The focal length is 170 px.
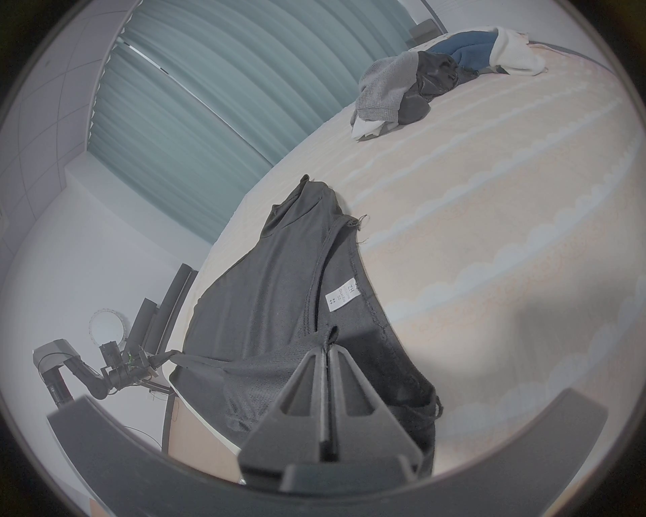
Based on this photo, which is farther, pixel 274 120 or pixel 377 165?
pixel 274 120

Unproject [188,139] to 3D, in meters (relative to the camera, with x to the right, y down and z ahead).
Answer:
(-1.360, -1.216, 1.277)

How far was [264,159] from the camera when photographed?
1493 mm

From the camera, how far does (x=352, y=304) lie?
0.460 feet

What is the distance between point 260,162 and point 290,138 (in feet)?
1.27

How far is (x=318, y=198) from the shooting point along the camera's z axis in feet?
0.92

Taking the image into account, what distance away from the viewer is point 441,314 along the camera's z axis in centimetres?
9.3

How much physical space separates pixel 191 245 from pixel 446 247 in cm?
273.3

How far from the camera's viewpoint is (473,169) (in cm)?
12.2

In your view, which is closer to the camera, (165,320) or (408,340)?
(408,340)

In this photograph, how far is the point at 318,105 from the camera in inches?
43.69

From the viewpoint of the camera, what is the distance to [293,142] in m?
1.36

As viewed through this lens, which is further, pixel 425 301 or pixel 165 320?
pixel 165 320

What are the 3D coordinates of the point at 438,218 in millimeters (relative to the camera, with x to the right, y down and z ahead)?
(98, -34, 128)

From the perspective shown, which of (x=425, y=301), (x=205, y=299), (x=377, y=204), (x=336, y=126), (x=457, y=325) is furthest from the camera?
(x=336, y=126)

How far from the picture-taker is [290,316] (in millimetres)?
178

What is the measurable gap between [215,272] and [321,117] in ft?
4.57

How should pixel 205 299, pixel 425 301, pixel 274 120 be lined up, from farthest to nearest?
pixel 274 120
pixel 205 299
pixel 425 301

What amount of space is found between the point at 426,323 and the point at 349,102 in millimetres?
1608

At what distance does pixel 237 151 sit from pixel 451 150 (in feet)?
6.05

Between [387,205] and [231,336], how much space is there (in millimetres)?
286

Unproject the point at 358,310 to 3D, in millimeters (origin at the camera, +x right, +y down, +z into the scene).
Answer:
(29, 41, 134)

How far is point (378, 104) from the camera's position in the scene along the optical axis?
9.02 inches
